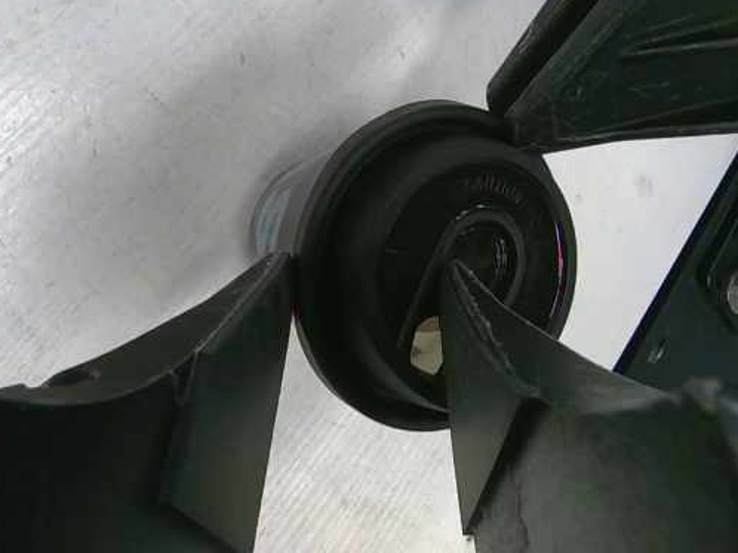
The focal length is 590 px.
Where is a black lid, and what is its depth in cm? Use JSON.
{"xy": [372, 197], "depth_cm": 13.8}
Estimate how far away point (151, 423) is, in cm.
6.3
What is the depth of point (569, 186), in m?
0.314
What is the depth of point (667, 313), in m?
0.365
